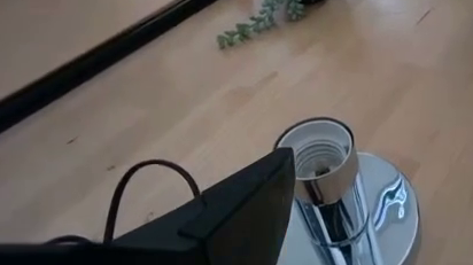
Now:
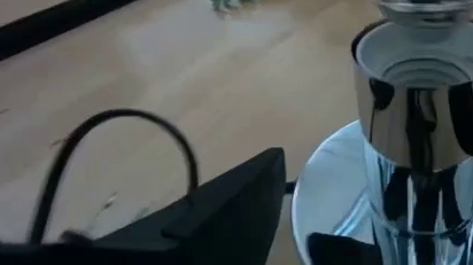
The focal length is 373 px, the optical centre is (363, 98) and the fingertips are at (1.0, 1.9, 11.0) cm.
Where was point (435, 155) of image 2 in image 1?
[323, 192]
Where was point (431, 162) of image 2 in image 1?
[322, 197]
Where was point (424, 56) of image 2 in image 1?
[319, 143]
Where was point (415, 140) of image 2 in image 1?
[308, 187]
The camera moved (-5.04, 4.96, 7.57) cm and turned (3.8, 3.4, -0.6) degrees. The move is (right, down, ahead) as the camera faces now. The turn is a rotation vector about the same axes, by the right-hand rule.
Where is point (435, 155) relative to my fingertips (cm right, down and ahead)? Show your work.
Same point in image 1: (323, 192)
Lens distortion: small
With the camera's turn undone = (323, 192) rotated by (-3.8, -3.4, 0.6) degrees = (298, 219)
Disparity in x = 298 − 435 = -137 px
Pixels from centre = 298 − 363 = -65 px
Depth = (focal length × move right − pixels from centre × move ahead) ÷ disparity = (373 × (-5.04) − (-65) × 7.57) ÷ (-137) = (-1879.92 − (-492.05)) ÷ (-137) = -1387.87 ÷ (-137) = 10.1 cm
Right of the camera = (x − centre x) × depth ÷ focal length = (435 − 363) × 10.1 ÷ 373 = 1.9 cm
Down from the camera = (y − centre y) × depth ÷ focal length = (155 − 98) × 10.1 ÷ 373 = 1.5 cm
From the fingertips = (right, down, depth) − fingertips = (1.9, 1.5, 10.1) − (1.0, 1.9, 11.0) = (0.9, -0.4, -0.9) cm
Between the fingers? yes
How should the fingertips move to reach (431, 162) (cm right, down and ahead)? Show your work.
Same point in image 1: (322, 197)
Lens distortion: small
With the camera's turn undone = (322, 197) rotated by (-3.8, -3.4, 0.6) degrees = (297, 224)
Disparity in x = 297 − 431 = -134 px
Pixels from centre = 297 − 363 = -66 px
Depth = (focal length × move right − pixels from centre × move ahead) ÷ disparity = (373 × (-5.04) − (-66) × 7.57) ÷ (-134) = (-1879.92 − (-499.62)) ÷ (-134) = -1380.3 ÷ (-134) = 10.3 cm
Right of the camera = (x − centre x) × depth ÷ focal length = (431 − 363) × 10.3 ÷ 373 = 1.9 cm
Down from the camera = (y − centre y) × depth ÷ focal length = (162 − 98) × 10.3 ÷ 373 = 1.8 cm
From the fingertips = (right, down, depth) − fingertips = (1.9, 1.8, 10.3) − (1.0, 1.9, 11.0) = (0.9, -0.1, -0.7) cm
Between the fingers? yes
